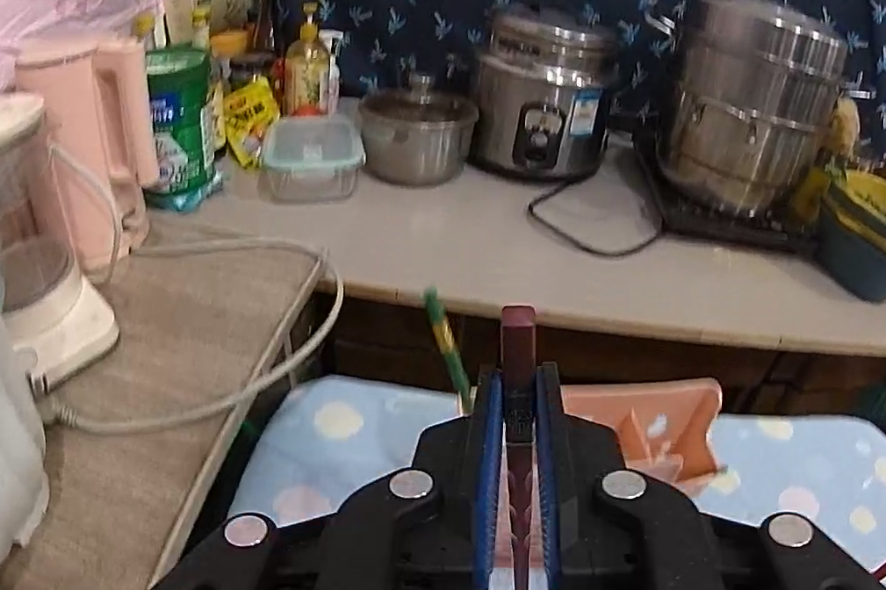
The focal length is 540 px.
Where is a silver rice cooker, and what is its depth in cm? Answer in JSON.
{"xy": [548, 71], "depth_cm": 77.8}
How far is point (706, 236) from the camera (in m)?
0.813
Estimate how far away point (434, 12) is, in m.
1.015
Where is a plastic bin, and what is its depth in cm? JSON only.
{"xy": [313, 158], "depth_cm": 69.2}
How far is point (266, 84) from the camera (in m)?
0.803
